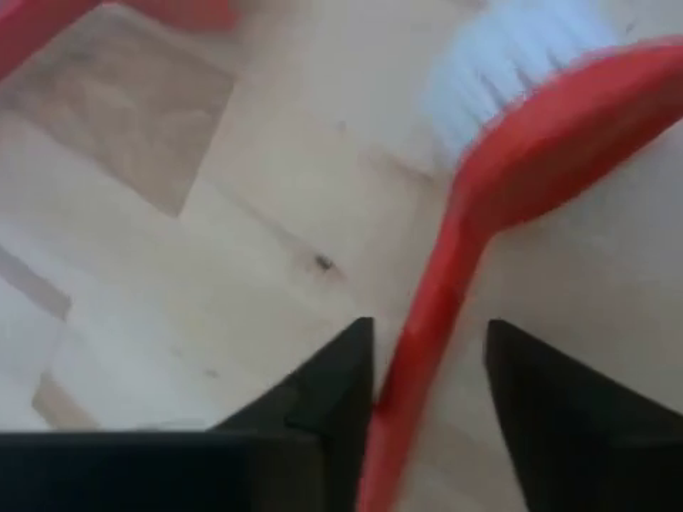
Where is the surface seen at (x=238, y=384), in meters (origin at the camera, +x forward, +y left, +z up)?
(0.142, 0.031, -0.039)

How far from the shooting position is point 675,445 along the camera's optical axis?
0.044 meters

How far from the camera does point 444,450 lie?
11.7 cm

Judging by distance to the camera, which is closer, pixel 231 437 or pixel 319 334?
pixel 231 437

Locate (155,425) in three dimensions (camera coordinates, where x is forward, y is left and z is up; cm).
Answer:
(15.6, 6.0, -5.6)

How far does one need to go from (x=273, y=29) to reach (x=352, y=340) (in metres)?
0.096

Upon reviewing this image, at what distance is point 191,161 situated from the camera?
0.483ft

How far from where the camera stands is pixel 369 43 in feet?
0.403

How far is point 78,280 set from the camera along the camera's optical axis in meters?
0.169

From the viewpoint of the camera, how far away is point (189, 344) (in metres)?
0.150

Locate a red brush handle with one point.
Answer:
[421,342]

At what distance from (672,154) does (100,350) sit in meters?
0.179

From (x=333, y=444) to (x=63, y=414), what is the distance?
0.497ft

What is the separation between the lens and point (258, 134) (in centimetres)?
13.8

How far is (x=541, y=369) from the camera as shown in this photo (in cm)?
7.5

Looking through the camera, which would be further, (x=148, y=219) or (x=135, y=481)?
(x=148, y=219)

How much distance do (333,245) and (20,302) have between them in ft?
0.410

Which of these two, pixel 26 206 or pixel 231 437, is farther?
pixel 26 206
